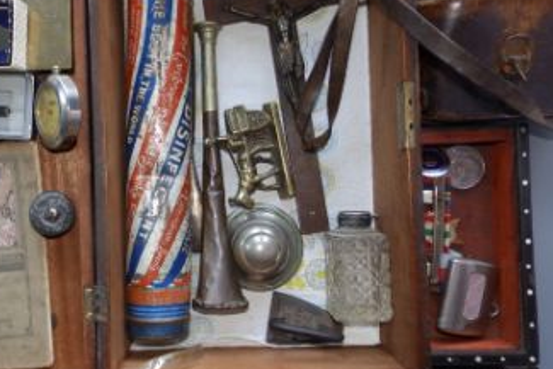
Not the length, the width: how wide is the silver lidded jar at (358, 271), in inches?
2 inches.
Work out how far the silver lidded jar at (358, 271) is from the camera's viewpoint. [inches]
28 inches.
size check: the silver lidded jar at (358, 271) or the wooden box at (494, 244), which wins?
The wooden box.
